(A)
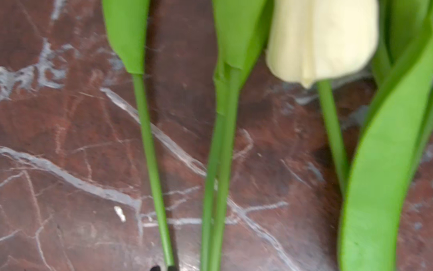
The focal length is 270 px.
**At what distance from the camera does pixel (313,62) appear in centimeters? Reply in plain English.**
Approximately 10.0 cm.

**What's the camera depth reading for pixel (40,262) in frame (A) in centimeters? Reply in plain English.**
About 14.8 cm.

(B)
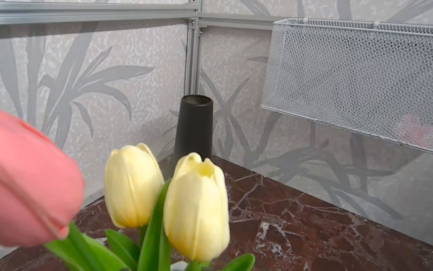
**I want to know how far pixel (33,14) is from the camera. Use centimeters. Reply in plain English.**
Maybe 37.5 cm.

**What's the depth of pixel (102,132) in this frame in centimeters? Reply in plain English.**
61.1 cm or so.

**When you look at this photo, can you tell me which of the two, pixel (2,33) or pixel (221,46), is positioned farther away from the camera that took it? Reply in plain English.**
Pixel (221,46) is further.

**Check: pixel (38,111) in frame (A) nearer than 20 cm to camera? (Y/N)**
Y

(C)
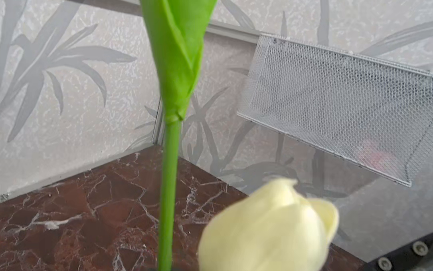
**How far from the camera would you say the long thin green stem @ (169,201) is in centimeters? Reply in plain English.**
Close to 8.3 cm.

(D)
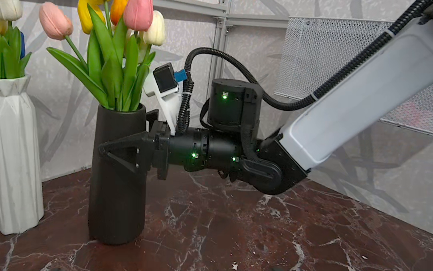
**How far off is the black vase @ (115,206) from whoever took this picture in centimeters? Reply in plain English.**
Estimated at 40.0 cm.

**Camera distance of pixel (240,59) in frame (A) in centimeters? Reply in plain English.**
Pixel (240,59) in frame (A) sits about 10.5 cm away.

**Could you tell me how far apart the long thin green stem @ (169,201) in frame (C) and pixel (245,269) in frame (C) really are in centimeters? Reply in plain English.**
2.8 cm

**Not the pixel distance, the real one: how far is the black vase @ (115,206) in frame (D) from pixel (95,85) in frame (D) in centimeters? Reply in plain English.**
About 17.9 cm apart.

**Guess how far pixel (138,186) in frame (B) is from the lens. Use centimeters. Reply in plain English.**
I'd say 14.1 cm.

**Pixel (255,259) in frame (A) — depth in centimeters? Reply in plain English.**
It's about 13.9 cm away.

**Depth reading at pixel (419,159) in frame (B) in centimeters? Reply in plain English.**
65.3 cm, roughly.

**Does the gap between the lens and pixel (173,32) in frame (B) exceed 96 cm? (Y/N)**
N

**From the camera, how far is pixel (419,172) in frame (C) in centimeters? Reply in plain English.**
Looks like 64.6 cm.

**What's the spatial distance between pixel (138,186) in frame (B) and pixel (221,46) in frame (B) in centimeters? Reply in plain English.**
My estimate is 69.9 cm.

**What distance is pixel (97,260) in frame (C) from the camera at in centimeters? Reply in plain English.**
40.5 cm from the camera.

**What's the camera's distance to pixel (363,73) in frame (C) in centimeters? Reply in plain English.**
I'd estimate 62.1 cm.

